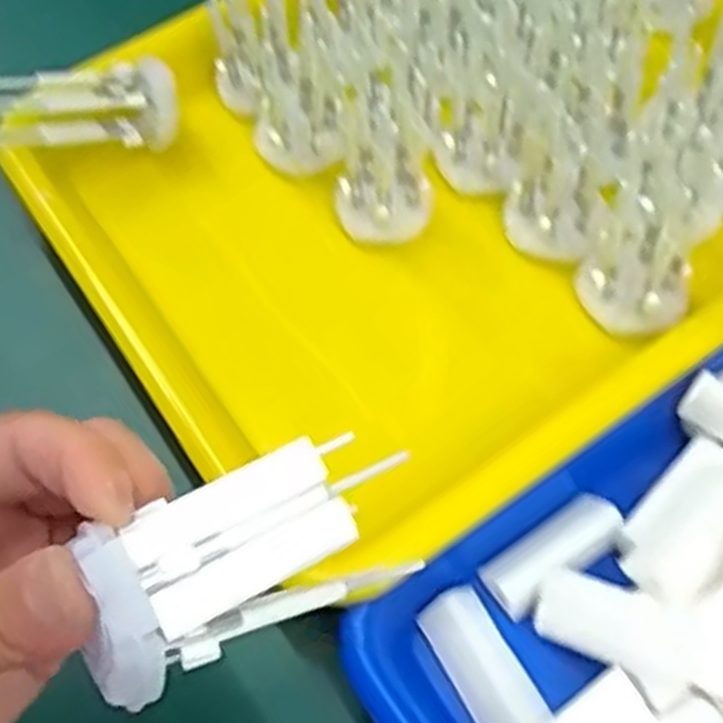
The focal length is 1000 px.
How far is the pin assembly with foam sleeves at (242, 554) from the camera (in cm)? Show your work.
Endpoints: (85, 585), (409, 456)
Actual size ≈ 7.4 cm
Apparent size = √((409 − 85)² + (585 − 456)²) = 349 px
Distance from the camera = focal length × actual size ÷ apparent size = 1000 × 7.4 ÷ 349 = 21.2 cm
